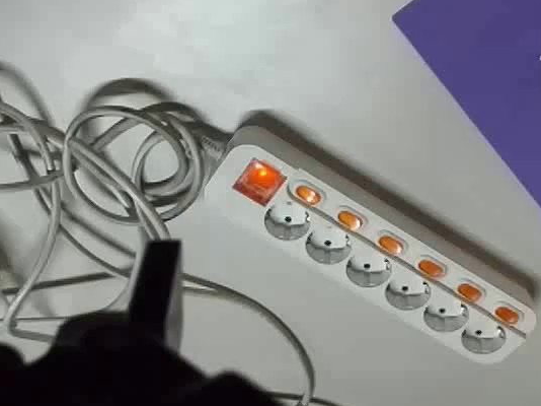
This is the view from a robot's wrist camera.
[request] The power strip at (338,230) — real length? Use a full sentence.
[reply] The longest visible dimension of the power strip at (338,230) is 12.4 inches.
